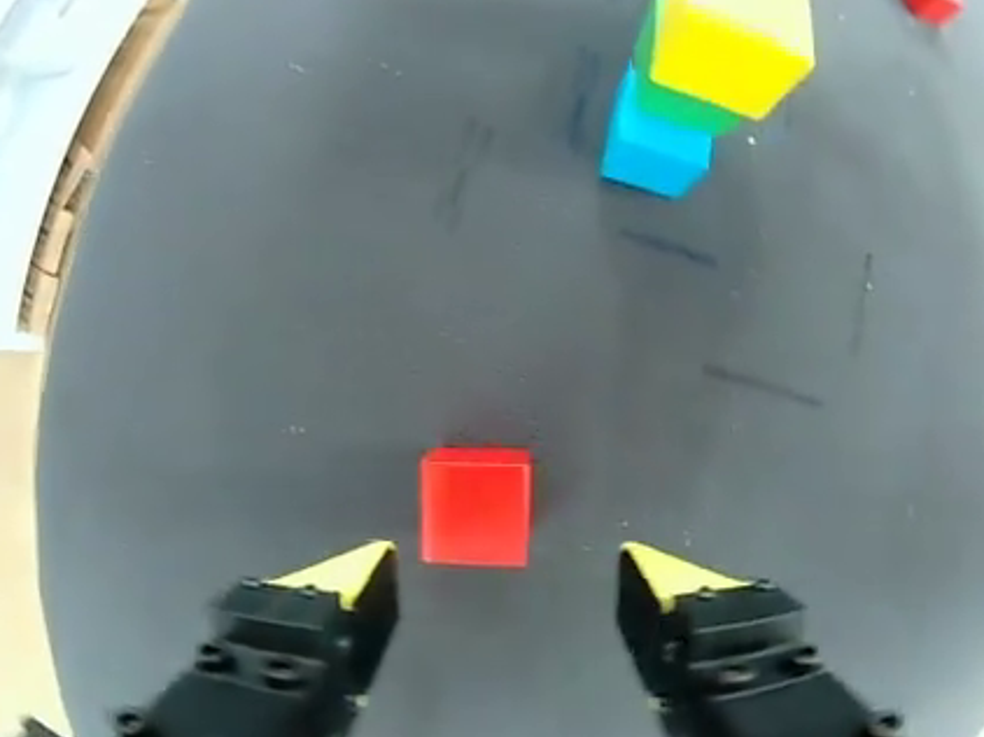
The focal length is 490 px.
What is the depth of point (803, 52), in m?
0.072
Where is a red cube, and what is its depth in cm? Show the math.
Pixel: (474, 488)
Endpoints: (420, 507), (530, 507)
Apparent span = 530 − 420 = 110 px
Actual span ≈ 3.1 cm
Depth = focal length × actual span / apparent span = 490 × 3.1 / 110 = 13.8 cm
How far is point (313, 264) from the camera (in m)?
0.164
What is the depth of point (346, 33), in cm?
16.5
